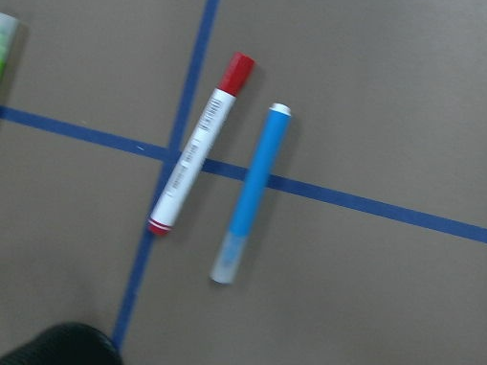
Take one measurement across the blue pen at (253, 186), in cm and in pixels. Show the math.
Physical span: about 13.7 cm
Endpoints: (220, 282), (283, 104)
Span in the image = sqrt((283 - 220)^2 + (282 - 104)^2) = 189 px
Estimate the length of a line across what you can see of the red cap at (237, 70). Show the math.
Physical span: about 2.9 cm
Endpoints: (227, 92), (245, 56)
Span in the image = sqrt((245 - 227)^2 + (92 - 56)^2) = 40 px
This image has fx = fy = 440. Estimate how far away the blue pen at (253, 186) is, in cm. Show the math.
Depth = focal length * physical span / span in the image = 440 * 13.7 / 189 = 31.9 cm
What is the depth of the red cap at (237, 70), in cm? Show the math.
Depth = focal length * physical span / span in the image = 440 * 2.9 / 40 = 31.9 cm
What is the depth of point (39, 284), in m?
0.33
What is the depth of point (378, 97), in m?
0.33
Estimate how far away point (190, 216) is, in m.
0.33
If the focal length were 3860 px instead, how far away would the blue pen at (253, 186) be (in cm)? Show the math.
Depth = focal length * physical span / span in the image = 3860 * 13.7 / 189 = 279.8 cm
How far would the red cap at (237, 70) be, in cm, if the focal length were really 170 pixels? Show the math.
Depth = focal length * physical span / span in the image = 170 * 2.9 / 40 = 12.3 cm
